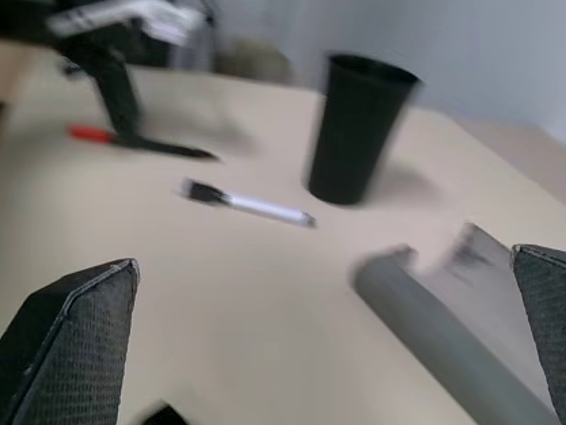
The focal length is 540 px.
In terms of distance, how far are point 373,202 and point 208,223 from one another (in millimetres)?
171

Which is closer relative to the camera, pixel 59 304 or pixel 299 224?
pixel 59 304

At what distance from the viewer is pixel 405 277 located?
13.04 inches

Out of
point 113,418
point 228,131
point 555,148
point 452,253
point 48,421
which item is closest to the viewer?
point 48,421

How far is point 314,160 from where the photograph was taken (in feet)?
1.48

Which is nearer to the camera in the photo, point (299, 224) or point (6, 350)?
point (6, 350)

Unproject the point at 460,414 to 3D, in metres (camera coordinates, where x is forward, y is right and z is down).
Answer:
(0.279, 0.094, 0.107)

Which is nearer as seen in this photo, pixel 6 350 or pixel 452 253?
pixel 6 350

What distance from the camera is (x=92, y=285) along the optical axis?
0.265ft

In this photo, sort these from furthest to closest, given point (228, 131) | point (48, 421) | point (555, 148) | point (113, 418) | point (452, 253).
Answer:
1. point (555, 148)
2. point (228, 131)
3. point (452, 253)
4. point (113, 418)
5. point (48, 421)

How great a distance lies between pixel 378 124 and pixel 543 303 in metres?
0.34

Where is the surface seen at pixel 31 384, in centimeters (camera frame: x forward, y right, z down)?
(6.0, -2.9, 2.0)

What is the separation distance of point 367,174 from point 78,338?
39.5 centimetres

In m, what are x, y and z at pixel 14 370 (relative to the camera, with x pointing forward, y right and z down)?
(0.061, -0.032, 0.019)

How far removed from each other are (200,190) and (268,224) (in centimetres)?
5.8

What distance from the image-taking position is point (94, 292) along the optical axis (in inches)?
3.13

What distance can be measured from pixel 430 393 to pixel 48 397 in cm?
26.2

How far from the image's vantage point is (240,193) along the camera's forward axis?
0.44 metres

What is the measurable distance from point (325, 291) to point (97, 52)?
0.26 m

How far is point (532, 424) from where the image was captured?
10.13 inches

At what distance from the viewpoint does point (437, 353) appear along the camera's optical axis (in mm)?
298

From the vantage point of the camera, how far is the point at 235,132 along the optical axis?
0.55 meters

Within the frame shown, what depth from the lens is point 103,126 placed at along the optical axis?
0.48 metres
